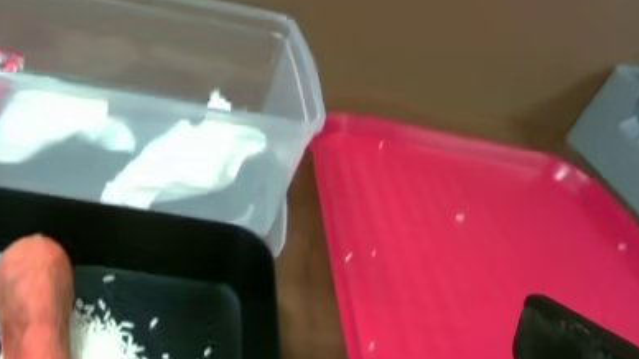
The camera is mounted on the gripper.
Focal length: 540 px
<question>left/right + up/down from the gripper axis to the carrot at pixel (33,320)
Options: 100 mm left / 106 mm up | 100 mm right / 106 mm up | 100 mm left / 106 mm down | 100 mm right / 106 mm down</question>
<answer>100 mm left / 106 mm down</answer>
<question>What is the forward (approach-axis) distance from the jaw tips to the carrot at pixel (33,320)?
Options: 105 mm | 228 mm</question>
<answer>105 mm</answer>
